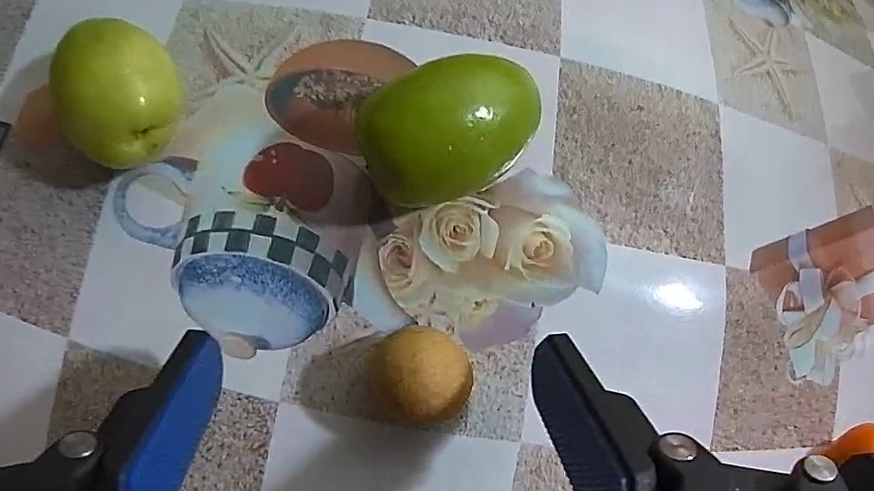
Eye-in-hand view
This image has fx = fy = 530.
Query: Zoomed in at the bottom of this image and scrolling up, which of the small tan round fruit at (417, 369) or the green mango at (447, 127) comes into view first?
A. the green mango
B. the small tan round fruit
Result: B. the small tan round fruit
Query: Suppose the gripper picks items starting from the bottom of the frame and working up. Which of the green mango or the small tan round fruit at (417, 369) does it pick second?
A. the green mango
B. the small tan round fruit
Result: A. the green mango
